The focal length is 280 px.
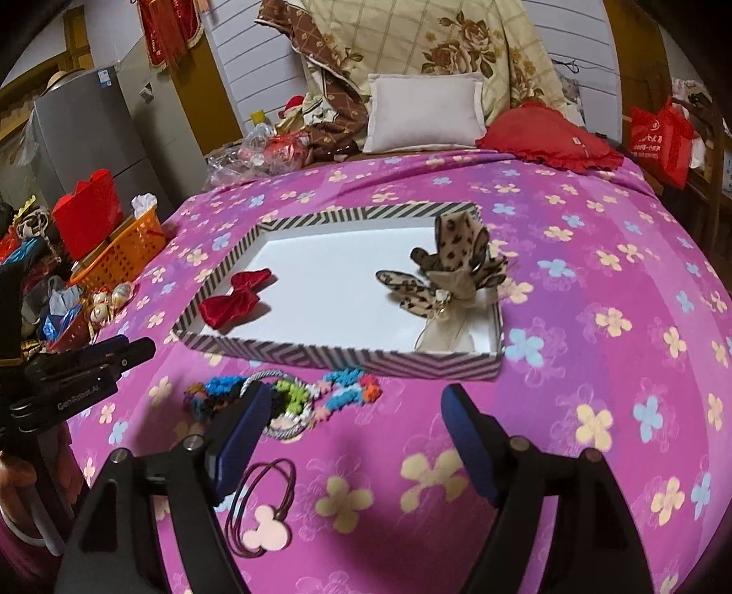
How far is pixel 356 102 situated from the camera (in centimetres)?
81.1

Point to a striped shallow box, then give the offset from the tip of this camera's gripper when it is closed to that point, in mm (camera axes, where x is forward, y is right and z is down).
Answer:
(343, 357), offset (75, -8, -4)

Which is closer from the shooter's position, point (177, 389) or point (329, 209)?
point (177, 389)

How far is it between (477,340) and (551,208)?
297 millimetres

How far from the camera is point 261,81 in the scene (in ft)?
2.963

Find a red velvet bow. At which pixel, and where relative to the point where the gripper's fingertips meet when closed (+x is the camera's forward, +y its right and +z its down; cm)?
[234, 296], offset (18.3, -14.3, -5.5)

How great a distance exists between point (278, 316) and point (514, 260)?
0.268 m

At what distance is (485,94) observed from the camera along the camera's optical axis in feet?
2.196

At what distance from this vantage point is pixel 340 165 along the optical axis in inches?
26.43

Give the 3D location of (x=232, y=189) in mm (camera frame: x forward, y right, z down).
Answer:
(837, -418, -425)

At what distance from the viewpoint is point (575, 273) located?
234 mm

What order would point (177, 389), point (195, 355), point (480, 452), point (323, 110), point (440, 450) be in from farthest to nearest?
point (323, 110), point (195, 355), point (177, 389), point (440, 450), point (480, 452)

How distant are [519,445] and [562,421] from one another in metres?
0.129

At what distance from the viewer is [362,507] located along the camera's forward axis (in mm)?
148

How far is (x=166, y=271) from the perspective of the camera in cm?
47.4

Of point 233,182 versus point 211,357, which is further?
point 233,182

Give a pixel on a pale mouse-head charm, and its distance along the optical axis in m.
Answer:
(268, 530), 0.139 m

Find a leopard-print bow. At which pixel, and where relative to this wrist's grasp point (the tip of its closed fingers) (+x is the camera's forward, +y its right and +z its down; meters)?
(453, 269), offset (0.070, 0.074, -0.069)

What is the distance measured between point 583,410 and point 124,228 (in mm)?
882

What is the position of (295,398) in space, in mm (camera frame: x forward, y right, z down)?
(206, -45, 66)

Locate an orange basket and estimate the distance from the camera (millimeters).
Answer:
(124, 255), 516 millimeters

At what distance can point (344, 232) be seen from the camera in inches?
15.18
